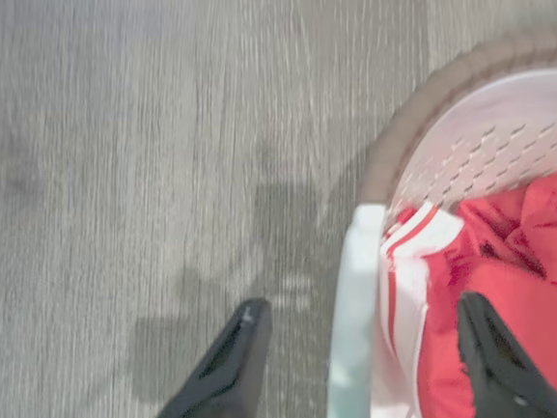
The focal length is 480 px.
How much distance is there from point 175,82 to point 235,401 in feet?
0.835

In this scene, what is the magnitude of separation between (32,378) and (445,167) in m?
0.247

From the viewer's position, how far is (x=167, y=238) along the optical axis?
0.286 meters

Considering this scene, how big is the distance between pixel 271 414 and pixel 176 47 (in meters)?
0.222

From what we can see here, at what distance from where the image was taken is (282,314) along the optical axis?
10.72 inches

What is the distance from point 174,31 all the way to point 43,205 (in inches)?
4.96

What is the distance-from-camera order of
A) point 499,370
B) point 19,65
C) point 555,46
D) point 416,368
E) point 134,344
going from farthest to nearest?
point 19,65
point 134,344
point 416,368
point 555,46
point 499,370

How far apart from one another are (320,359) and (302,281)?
0.151 feet

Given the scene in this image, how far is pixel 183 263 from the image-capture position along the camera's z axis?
11.14 inches

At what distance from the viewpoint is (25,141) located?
11.97 inches

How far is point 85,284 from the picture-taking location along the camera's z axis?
286 mm

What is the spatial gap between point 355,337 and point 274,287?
0.164 metres

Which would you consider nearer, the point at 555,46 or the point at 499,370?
the point at 499,370

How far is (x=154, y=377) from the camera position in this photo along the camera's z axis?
272 mm

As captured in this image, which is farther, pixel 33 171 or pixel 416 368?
pixel 33 171

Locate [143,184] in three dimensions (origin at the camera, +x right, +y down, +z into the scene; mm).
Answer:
(-75, -13, 293)

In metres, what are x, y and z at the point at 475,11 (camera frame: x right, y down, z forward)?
(0.126, -0.129, 0.297)

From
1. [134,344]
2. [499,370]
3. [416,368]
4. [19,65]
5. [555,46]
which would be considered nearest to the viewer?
[499,370]

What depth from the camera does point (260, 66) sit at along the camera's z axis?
0.302 metres

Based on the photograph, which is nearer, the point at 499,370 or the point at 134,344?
the point at 499,370

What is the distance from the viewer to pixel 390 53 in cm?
29.7

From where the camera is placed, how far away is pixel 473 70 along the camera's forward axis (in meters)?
0.136

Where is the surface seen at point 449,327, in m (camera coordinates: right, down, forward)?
(0.075, 0.052, 0.197)
